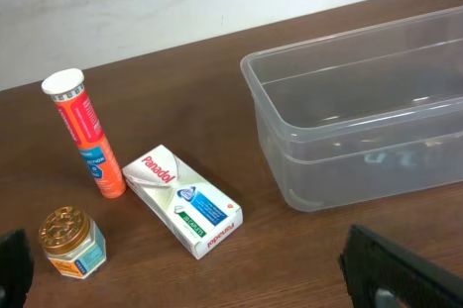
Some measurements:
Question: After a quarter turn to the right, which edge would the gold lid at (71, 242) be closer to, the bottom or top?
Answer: top

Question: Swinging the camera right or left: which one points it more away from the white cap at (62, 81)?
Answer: right

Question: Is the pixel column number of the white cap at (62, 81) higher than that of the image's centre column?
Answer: no

